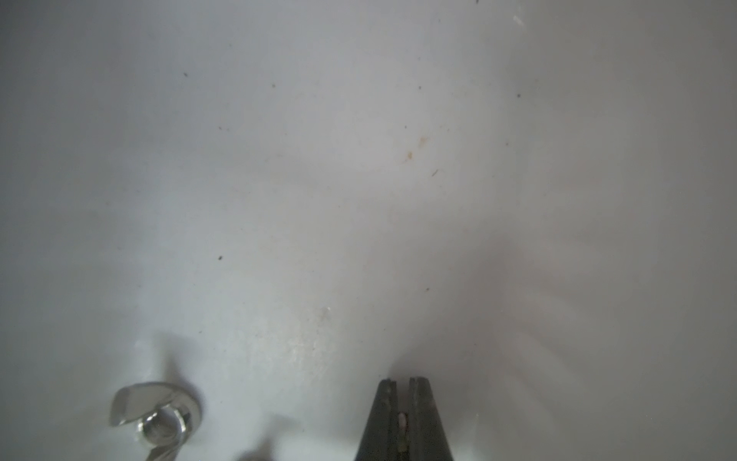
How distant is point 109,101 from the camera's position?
3.25 inches

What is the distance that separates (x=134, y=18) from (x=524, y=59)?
0.413 feet

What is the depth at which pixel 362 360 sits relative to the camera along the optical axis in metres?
0.093

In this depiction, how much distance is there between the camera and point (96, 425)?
0.092 metres

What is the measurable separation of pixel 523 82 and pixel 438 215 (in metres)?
0.051

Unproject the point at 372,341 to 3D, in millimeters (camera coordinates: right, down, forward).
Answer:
(-2, 35, 92)

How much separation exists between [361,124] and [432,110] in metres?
0.024

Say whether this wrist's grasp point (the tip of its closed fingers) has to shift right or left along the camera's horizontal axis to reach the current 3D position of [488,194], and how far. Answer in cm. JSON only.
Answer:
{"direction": "right", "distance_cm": 3.4}

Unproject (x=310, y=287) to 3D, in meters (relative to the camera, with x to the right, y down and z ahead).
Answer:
(-0.023, 0.017, 0.090)

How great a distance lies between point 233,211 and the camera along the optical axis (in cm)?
8.7

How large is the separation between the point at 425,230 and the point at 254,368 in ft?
0.250

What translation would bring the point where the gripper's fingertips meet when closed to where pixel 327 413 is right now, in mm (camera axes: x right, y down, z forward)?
(-23, 9, 0)

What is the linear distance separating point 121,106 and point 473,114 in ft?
0.379

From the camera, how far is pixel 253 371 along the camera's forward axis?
0.092m

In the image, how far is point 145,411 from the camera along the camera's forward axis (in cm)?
9.0

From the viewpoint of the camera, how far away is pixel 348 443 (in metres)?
0.094

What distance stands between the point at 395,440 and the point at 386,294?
1.52 inches

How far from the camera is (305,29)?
0.084 metres

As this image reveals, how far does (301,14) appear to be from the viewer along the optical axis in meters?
0.083

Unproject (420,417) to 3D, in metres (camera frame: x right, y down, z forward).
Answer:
(0.012, 0.046, 0.070)

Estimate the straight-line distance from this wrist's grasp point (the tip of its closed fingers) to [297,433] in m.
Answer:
0.038
